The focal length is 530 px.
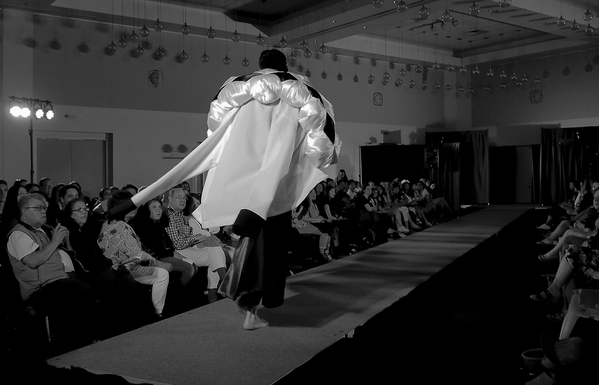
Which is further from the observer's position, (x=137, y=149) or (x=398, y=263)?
(x=137, y=149)

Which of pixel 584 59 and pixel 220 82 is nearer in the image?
pixel 220 82

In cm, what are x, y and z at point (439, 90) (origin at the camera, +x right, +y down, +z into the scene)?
(395, -287, 1502)

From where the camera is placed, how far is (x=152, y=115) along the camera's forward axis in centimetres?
999

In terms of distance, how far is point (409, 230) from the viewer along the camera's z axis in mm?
10664

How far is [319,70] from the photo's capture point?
1259 centimetres

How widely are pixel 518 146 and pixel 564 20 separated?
4964 millimetres

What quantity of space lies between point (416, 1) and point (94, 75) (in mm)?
5731

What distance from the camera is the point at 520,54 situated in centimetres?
1347

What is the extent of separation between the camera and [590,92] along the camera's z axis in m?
12.9

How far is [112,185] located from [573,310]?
8469 mm

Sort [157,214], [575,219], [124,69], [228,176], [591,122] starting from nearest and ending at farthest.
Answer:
[228,176]
[157,214]
[575,219]
[124,69]
[591,122]

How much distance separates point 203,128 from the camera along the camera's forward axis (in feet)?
35.2

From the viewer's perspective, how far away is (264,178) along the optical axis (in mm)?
2588

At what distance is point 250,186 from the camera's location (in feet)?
8.87

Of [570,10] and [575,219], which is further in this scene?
[570,10]

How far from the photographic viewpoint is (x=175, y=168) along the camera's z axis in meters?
2.68

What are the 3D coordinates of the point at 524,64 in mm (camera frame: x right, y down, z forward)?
(5903, -3347, 13914)

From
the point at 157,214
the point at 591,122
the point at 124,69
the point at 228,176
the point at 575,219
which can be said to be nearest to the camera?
the point at 228,176

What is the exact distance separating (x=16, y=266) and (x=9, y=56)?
673 cm

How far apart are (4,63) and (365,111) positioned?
8.12 metres

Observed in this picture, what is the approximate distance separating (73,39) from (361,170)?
7.08m

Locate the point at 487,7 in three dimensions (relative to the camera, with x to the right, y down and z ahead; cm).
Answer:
(334, -329, 942)
